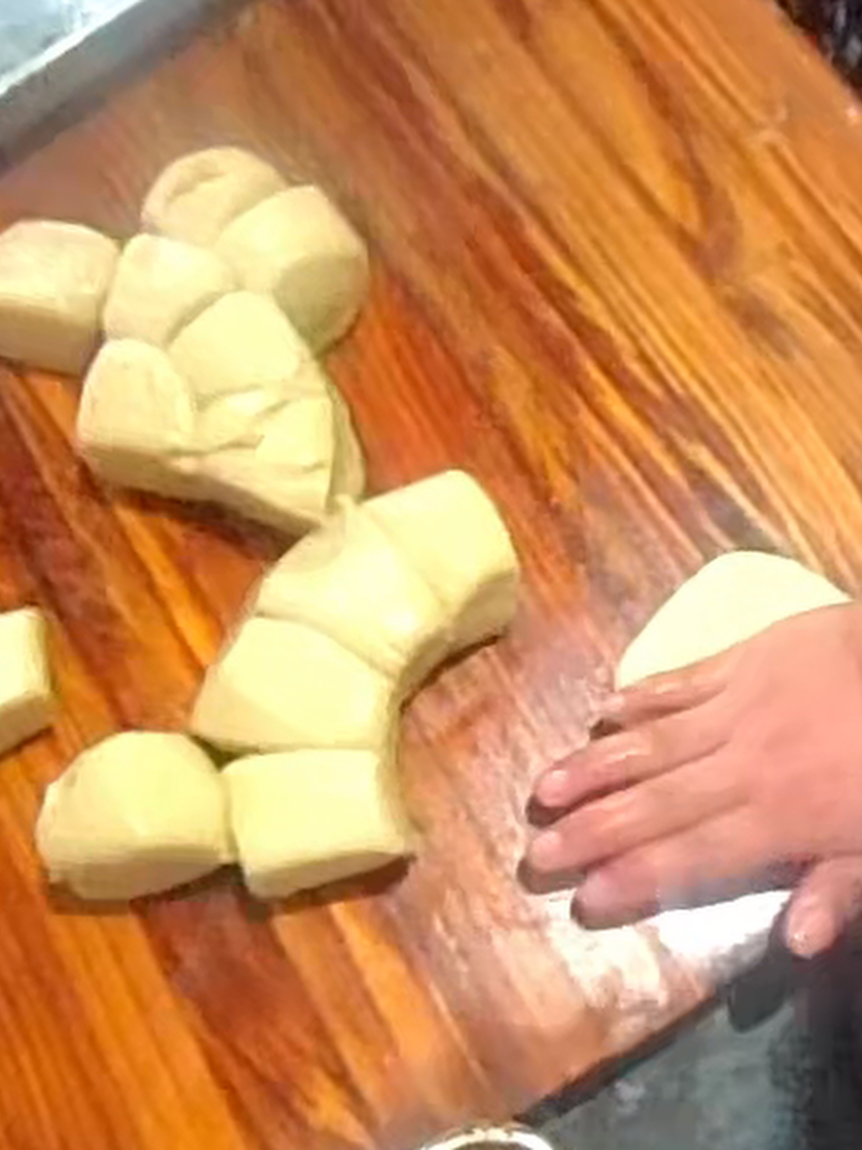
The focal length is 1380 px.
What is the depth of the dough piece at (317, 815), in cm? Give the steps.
Edges: (229, 826), (410, 827)
Actual size ≈ 6.5 cm
Apparent size = sqrt((410 - 229)^2 + (827 - 826)^2) = 181 px
Distance = focal length * actual size / apparent size = 1380 * 6.5 / 181 = 49.6 cm
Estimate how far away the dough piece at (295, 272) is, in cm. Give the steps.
Edges: (237, 216), (345, 333)
Actual size ≈ 6.8 cm
Apparent size = sqrt((345 - 237)^2 + (333 - 216)^2) = 159 px
Distance = focal length * actual size / apparent size = 1380 * 6.8 / 159 = 59.0 cm
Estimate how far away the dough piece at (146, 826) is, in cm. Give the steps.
Edges: (35, 824), (229, 824)
Actual size ≈ 7.0 cm
Apparent size = 229 - 35 = 194 px
Distance = focal length * actual size / apparent size = 1380 * 7.0 / 194 = 49.8 cm
